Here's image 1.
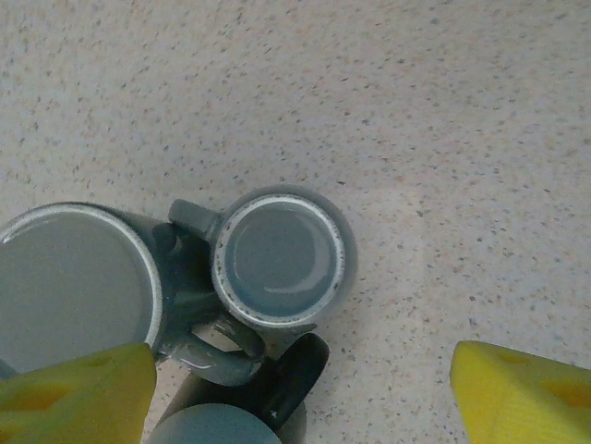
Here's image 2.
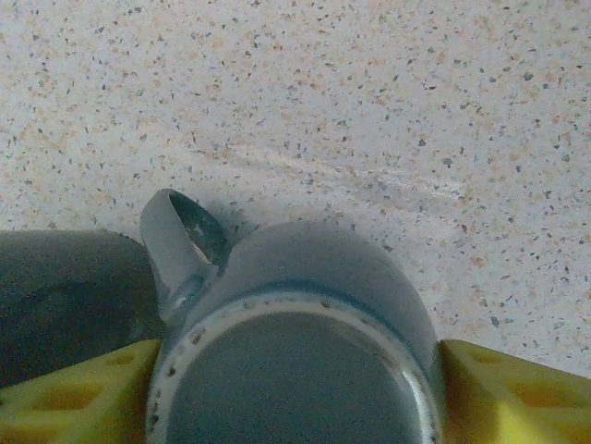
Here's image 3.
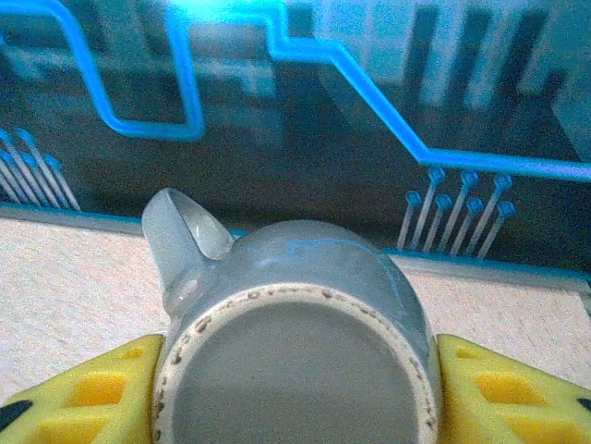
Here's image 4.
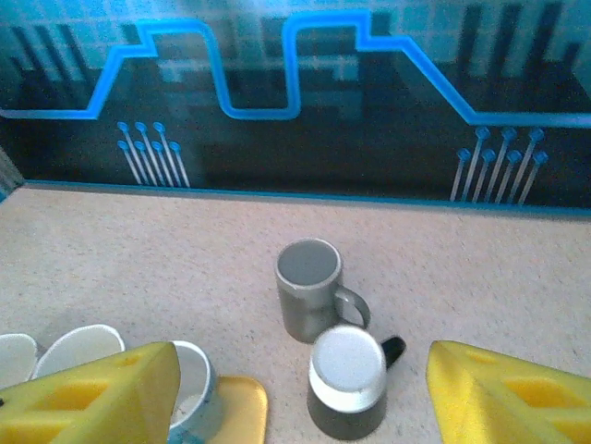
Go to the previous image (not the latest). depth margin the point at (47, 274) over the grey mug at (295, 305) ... 41 cm
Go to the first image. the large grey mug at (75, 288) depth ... 14 cm
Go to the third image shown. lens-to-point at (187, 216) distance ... 12 cm
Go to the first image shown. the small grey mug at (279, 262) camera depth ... 15 cm
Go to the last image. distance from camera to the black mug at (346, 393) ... 31 cm
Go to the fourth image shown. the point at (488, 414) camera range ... 7 cm
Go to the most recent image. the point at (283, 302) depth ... 42 cm
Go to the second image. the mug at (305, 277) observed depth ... 7 cm
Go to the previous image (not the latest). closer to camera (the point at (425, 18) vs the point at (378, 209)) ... the point at (425, 18)
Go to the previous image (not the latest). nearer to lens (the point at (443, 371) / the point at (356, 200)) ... the point at (443, 371)
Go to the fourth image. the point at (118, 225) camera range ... 65 cm
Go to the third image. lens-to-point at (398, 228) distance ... 49 cm
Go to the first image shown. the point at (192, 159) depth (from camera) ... 25 cm
